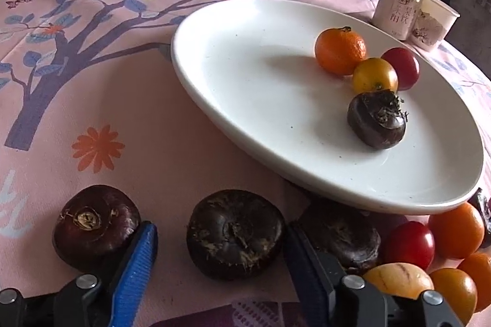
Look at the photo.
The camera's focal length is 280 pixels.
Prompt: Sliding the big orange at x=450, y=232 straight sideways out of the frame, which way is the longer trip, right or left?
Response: left

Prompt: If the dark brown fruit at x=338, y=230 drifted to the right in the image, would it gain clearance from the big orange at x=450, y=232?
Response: no

